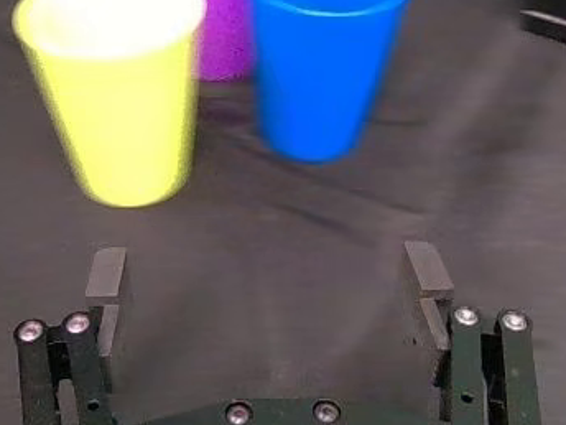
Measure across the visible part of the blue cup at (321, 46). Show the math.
Physical size ≈ 5.5 cm
Edges: (254, 23), (383, 69)
Apparent size = √((383 - 254)² + (69 - 23)²) = 137 px
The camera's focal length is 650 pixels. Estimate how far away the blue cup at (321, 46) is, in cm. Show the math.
Depth = focal length · physical size / apparent size = 650 · 5.5 / 137 = 26.1 cm
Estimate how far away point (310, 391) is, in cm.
20.7
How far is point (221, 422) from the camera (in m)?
0.121
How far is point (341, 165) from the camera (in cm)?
28.6
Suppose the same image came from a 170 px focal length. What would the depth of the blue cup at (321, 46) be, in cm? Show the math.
Depth = focal length · physical size / apparent size = 170 · 5.5 / 137 = 6.8 cm
